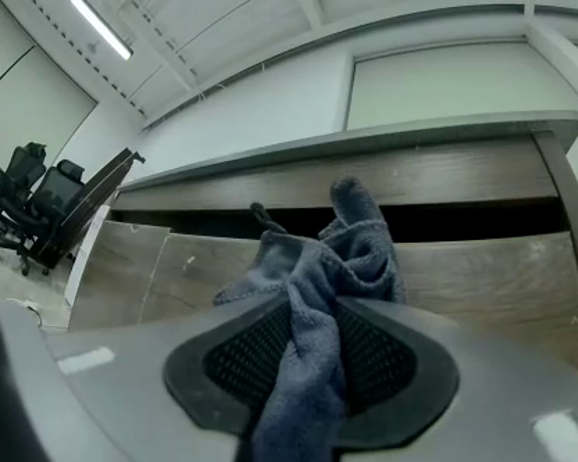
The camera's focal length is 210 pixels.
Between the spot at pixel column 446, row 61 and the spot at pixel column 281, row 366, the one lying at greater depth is the spot at pixel column 446, row 61.
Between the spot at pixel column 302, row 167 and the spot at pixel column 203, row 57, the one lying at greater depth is the spot at pixel column 203, row 57.
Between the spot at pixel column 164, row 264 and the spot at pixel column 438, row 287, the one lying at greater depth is the spot at pixel column 164, row 264.
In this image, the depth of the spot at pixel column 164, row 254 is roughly 239 mm.
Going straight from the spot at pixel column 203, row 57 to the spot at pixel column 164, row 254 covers 2812 mm.
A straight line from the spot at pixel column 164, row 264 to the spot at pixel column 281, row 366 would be 188 mm long.
